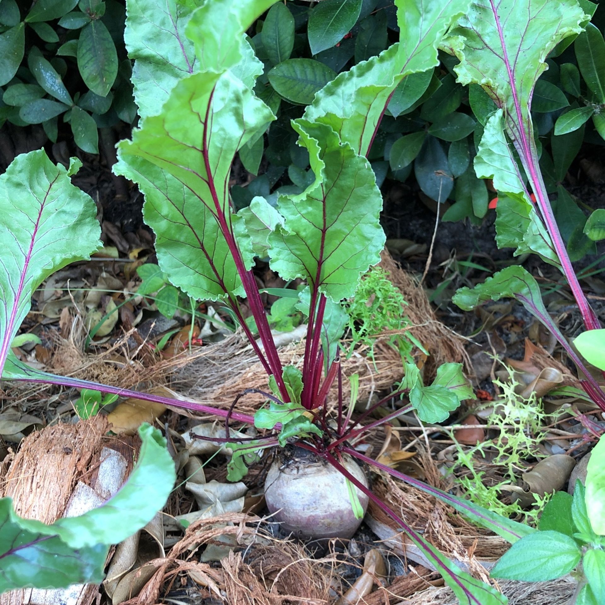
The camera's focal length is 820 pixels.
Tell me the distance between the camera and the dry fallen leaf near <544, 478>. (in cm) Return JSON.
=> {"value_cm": 66.5}
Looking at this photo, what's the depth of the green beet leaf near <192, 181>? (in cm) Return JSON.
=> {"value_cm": 53.3}
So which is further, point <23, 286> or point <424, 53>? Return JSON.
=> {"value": "point <23, 286>"}
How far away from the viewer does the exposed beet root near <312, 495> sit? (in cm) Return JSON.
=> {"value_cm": 62.5}
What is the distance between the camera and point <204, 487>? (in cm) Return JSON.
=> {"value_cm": 66.8}
